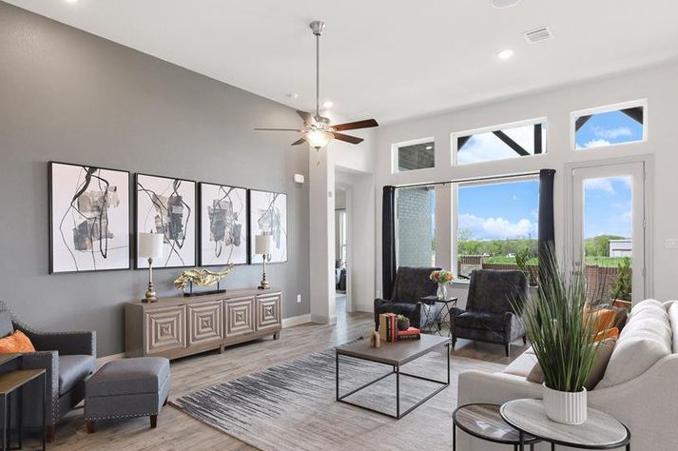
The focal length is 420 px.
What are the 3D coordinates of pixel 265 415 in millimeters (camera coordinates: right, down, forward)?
(-569, 1464, 3127)

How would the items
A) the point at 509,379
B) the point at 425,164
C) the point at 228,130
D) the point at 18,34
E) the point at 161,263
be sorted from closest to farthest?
the point at 509,379 → the point at 18,34 → the point at 161,263 → the point at 228,130 → the point at 425,164

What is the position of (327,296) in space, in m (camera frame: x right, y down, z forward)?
(-0.19, 1.13, 6.56)

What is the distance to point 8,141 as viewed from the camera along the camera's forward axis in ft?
11.7

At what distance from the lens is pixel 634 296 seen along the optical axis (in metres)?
5.51

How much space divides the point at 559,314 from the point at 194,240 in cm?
426

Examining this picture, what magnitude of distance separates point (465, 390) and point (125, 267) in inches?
145

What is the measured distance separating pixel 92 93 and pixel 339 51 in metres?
2.65

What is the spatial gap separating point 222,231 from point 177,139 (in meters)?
1.27

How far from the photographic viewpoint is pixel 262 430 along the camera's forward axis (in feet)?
9.44

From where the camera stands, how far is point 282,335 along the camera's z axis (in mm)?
5809

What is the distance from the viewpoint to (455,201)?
7004 millimetres

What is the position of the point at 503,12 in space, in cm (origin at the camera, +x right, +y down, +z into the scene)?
(149, -194, 399)

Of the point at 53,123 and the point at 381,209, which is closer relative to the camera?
the point at 53,123

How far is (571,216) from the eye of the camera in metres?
5.91

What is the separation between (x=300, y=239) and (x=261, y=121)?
1896 millimetres

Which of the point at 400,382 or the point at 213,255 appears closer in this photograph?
the point at 400,382

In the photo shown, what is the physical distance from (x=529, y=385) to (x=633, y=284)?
14.7 ft

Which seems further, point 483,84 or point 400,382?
point 483,84

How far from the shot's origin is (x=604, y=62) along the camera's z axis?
16.9ft

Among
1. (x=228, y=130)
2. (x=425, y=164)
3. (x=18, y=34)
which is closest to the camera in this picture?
(x=18, y=34)

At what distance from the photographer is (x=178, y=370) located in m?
4.22

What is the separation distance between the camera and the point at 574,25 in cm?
426
